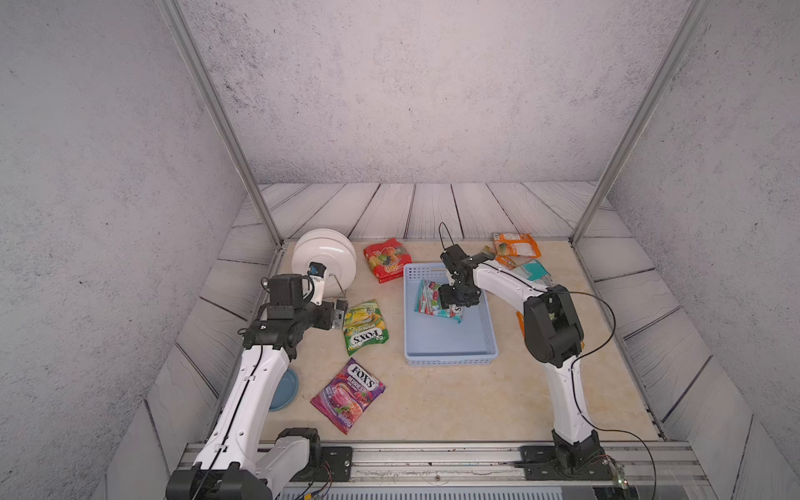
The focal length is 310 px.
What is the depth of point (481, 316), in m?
0.997
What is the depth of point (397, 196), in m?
1.119
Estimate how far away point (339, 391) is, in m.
0.835
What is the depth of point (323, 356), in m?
0.931
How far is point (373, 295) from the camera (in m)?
1.070
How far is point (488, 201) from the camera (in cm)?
113.1
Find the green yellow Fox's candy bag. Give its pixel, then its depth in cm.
(365, 326), 97.1 cm
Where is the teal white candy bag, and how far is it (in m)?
(534, 270), 1.116 m
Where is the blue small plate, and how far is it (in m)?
(288, 385), 0.865 m
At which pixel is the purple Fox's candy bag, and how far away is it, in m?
(341, 401), 0.824 m
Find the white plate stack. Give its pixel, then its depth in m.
(335, 249), 0.966 m
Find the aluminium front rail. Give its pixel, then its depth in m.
(420, 466), 0.758 m
